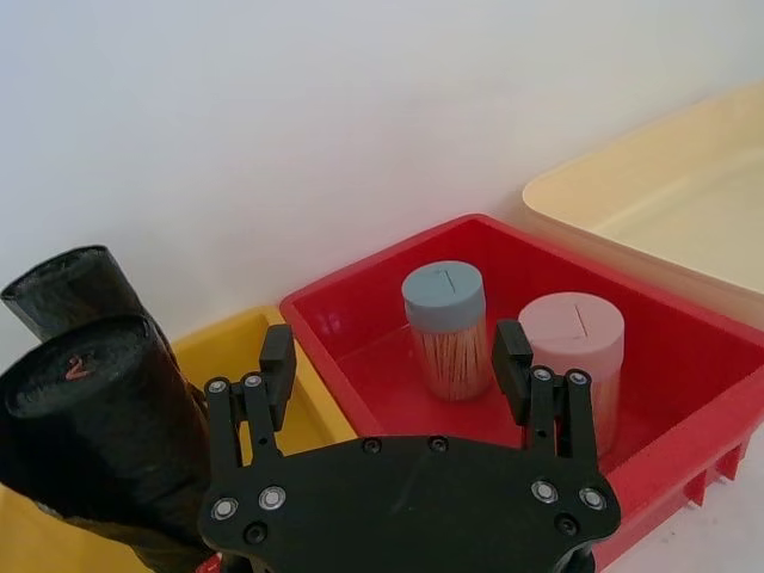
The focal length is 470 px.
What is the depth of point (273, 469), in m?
0.11
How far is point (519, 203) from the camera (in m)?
0.44
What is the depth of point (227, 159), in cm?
29.4
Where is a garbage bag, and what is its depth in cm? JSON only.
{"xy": [105, 444], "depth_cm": 13.6}
